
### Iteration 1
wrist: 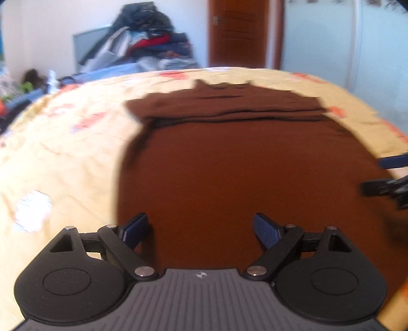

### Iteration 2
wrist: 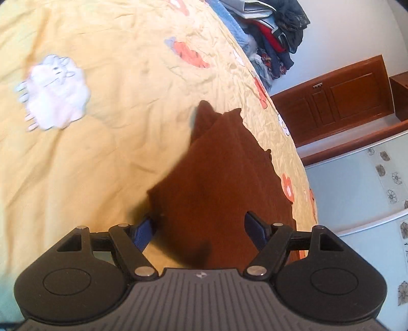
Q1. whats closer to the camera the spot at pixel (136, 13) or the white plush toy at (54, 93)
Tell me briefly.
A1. Closer: the white plush toy at (54, 93)

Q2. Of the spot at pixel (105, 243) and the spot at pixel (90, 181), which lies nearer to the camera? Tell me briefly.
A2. The nearer one is the spot at pixel (105, 243).

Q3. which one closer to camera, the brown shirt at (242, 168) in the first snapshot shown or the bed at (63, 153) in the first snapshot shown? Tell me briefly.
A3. That's the brown shirt.

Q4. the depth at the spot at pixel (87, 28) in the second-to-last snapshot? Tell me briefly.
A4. About 161.0 cm.

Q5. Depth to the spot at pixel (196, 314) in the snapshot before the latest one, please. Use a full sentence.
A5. The spot at pixel (196, 314) in the snapshot before the latest one sits about 4.0 cm away.

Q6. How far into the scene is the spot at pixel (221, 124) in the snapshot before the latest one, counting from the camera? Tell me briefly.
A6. That's 28.8 cm.

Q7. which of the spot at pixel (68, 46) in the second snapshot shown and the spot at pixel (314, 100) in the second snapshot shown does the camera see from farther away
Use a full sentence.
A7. The spot at pixel (314, 100) in the second snapshot shown is further.

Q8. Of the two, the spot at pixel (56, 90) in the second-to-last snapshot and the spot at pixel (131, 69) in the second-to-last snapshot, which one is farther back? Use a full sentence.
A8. The farther one is the spot at pixel (131, 69) in the second-to-last snapshot.

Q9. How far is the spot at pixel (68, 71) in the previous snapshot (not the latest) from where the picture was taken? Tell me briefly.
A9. Maybe 193.1 cm.

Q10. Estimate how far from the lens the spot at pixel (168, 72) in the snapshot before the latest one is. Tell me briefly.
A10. It's 64.4 cm away.

